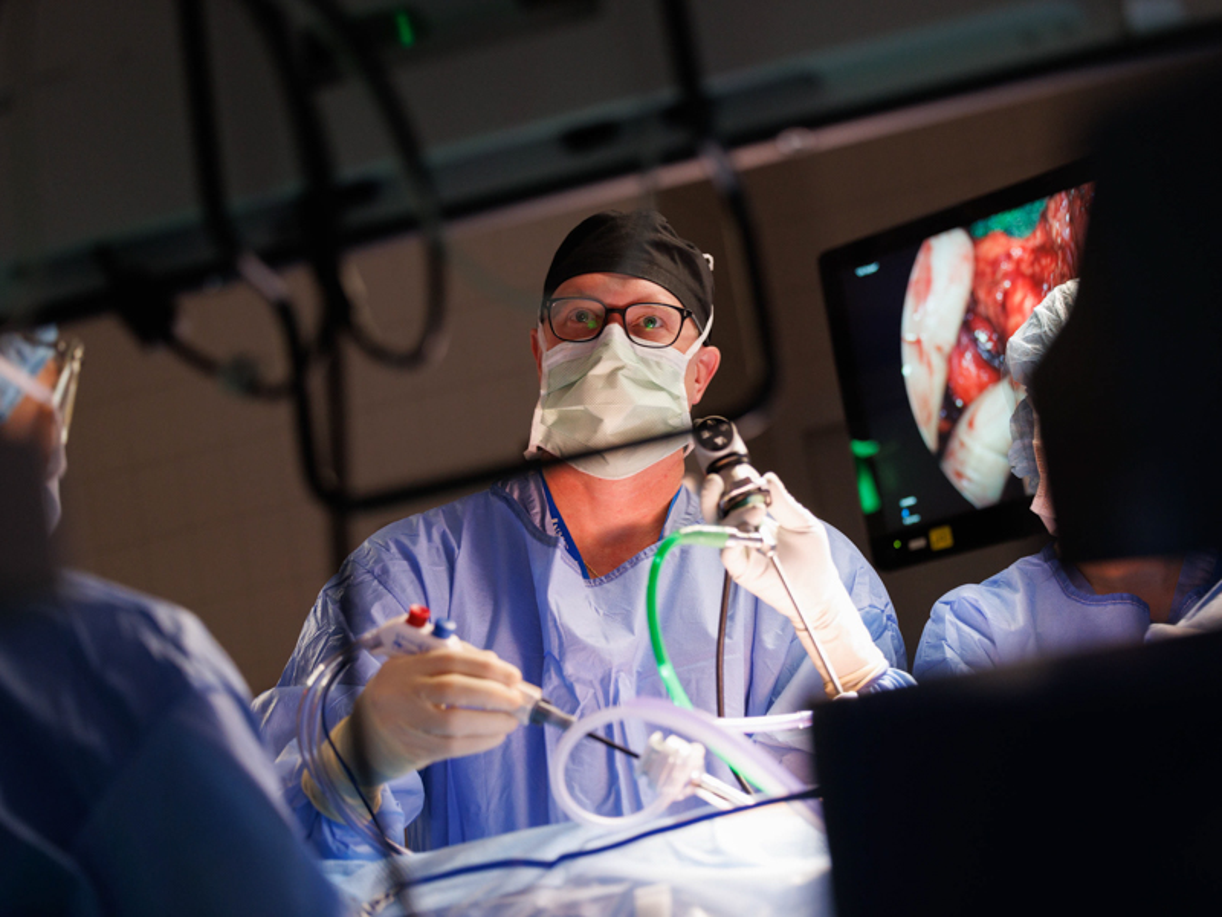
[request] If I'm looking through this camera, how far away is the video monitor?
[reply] about 119.3 cm
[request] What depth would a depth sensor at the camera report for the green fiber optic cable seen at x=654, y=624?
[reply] about 87.5 cm
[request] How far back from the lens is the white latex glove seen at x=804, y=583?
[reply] about 108.3 cm
